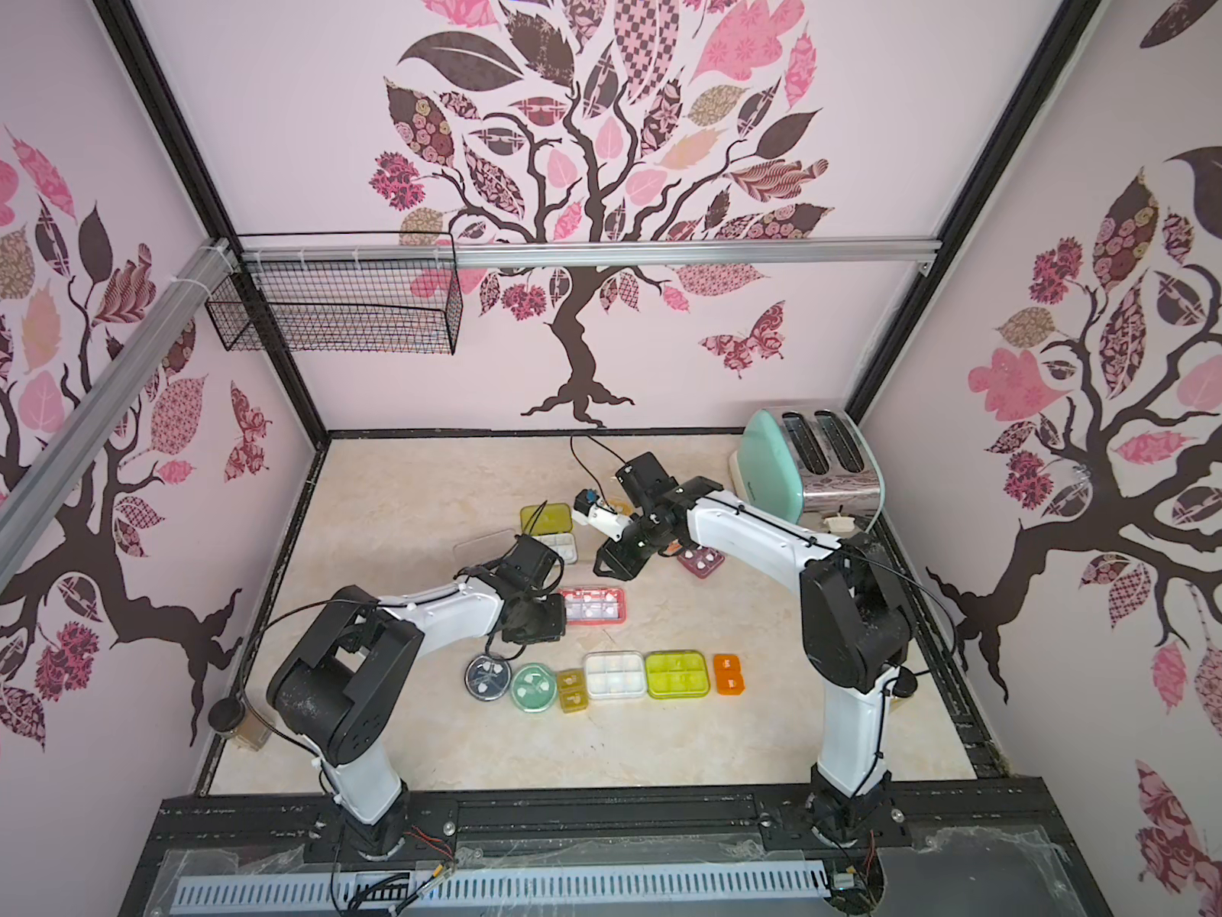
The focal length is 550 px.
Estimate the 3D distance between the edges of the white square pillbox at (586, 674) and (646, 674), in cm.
9.6
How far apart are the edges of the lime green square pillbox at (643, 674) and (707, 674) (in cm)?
10.2
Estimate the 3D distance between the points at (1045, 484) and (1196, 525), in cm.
18.8
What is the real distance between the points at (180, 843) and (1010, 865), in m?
1.109
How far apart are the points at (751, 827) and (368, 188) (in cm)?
109.9
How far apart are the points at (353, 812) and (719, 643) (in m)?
0.591
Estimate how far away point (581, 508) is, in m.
0.851
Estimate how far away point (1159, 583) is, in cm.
63.0
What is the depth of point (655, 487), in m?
0.767
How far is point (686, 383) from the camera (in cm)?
119.8
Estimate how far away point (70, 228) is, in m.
0.641
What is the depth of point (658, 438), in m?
1.233
